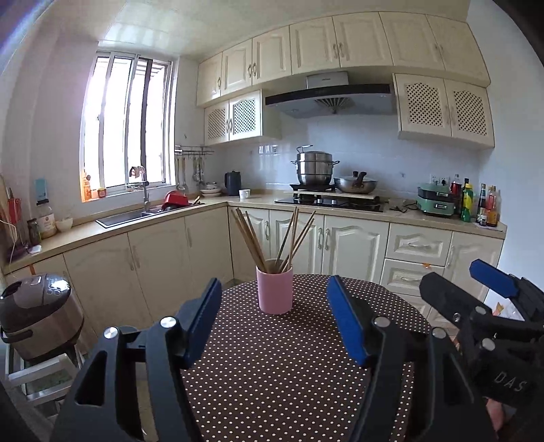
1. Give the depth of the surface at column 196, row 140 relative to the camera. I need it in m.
roughly 1.876m
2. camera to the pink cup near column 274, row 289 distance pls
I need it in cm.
roughly 43.2cm
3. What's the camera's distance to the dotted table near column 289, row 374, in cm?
roughly 28.7cm
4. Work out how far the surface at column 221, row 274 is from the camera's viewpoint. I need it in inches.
roughly 65.6in
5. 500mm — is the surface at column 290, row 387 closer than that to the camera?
yes
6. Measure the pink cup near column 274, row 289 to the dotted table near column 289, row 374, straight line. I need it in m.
roughly 0.186m
